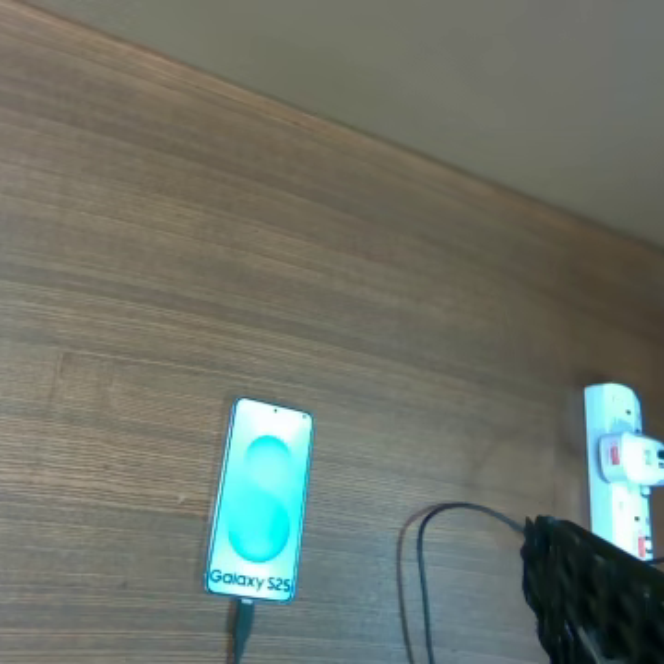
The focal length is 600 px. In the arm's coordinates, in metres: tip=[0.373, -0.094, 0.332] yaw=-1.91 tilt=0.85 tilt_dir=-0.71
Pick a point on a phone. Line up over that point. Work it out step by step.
Phone: pixel (255, 533)
Going straight down, the gripper lands at: (57, 528)
Error right in the image ~ 0.143 m
Error up in the image ~ -0.003 m
Image right, in the arm's axes = (cos(yaw), sin(yaw)) = (cos(-1.91), sin(-1.91)) = (-0.333, -0.943)
Image up, in the arm's axes = (-sin(yaw), cos(yaw)) = (0.943, -0.333)
Move = error right * image right + error up * image up = 0.143 * (-0.333, -0.943) + (-0.003) * (0.943, -0.333) = (-0.050, -0.134) m
Target = tip + move = (0.373, -0.094) + (-0.050, -0.134) = (0.323, -0.228) m
Distance to move = sqrt((-0.050)**2 + (-0.134)**2) = 0.143 m
Lined up to begin with (within 0.02 m)? 0.143 >= 0.02, so no
